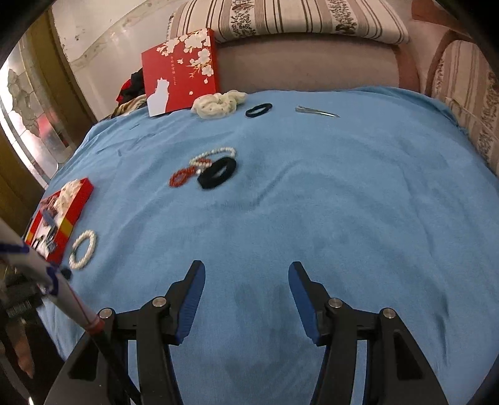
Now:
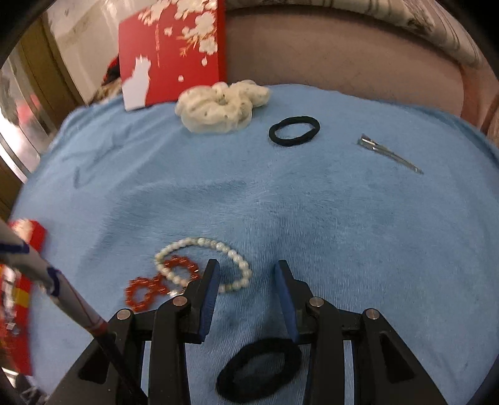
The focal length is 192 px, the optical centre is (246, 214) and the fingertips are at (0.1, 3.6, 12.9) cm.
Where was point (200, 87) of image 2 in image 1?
[205, 95]
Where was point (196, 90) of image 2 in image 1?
[204, 97]
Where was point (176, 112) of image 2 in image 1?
[192, 110]
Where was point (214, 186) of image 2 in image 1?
[217, 135]
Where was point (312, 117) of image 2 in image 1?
[271, 103]
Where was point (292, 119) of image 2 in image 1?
[258, 106]
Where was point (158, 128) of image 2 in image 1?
[180, 121]
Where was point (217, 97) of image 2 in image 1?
[216, 100]
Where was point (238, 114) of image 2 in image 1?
[228, 107]
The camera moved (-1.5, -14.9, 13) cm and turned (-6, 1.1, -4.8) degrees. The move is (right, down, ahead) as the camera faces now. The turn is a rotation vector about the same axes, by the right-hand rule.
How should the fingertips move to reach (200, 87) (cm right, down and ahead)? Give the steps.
Same point in image 1: (205, 95)
Lens distortion: too large to triangulate
Depth ≈ 20.5 cm
Right of the camera ≈ -6.0 cm
Down from the camera ≈ -16.7 cm
From the fingertips = (right, down, depth) - fingertips = (-6.0, -16.7, 20.5) - (0.1, 3.6, 12.9) = (-6.1, -20.3, 7.6) cm
Is that point where the fingertips would close? no
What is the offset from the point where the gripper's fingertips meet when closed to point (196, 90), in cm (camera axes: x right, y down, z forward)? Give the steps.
Same point in image 1: (204, 97)
Lens distortion: too large to triangulate
Depth ≈ 20.2 cm
Right of the camera ≈ -6.4 cm
Down from the camera ≈ -15.9 cm
From the fingertips = (right, down, depth) - fingertips = (-6.4, -15.9, 20.2) - (0.1, 3.6, 12.9) = (-6.5, -19.5, 7.3) cm
Is that point where the fingertips would close? no
